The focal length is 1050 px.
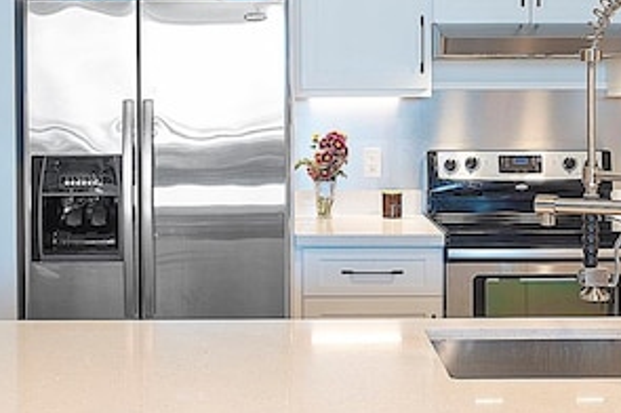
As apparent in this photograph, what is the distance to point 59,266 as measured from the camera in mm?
3564

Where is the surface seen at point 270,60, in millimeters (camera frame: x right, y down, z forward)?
(-137, -500, 3547)

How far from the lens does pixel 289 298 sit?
368cm

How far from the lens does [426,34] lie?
4.04m

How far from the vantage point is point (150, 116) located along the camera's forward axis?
138 inches

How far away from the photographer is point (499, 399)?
163 cm

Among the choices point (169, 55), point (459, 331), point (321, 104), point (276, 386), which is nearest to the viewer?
point (276, 386)

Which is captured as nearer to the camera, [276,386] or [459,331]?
[276,386]

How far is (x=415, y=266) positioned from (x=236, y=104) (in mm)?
872

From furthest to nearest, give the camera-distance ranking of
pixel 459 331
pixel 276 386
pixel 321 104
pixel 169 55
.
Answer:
pixel 321 104, pixel 169 55, pixel 459 331, pixel 276 386

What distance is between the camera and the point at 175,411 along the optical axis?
5.14ft

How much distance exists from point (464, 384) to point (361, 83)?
245cm

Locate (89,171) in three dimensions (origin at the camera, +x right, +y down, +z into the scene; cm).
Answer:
(-76, -12, 355)

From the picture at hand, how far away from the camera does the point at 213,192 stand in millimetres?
3577

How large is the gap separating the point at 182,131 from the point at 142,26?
15.1 inches

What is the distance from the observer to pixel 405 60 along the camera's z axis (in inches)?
159

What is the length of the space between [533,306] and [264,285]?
0.96m

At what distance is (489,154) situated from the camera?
4.36 metres

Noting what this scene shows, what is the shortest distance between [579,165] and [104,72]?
2.01 metres

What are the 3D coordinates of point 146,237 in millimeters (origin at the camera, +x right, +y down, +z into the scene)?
(-562, 104, 3565)

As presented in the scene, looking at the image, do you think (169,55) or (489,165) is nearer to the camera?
(169,55)

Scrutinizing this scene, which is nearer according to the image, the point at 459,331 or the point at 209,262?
the point at 459,331

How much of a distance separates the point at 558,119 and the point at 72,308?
6.98ft
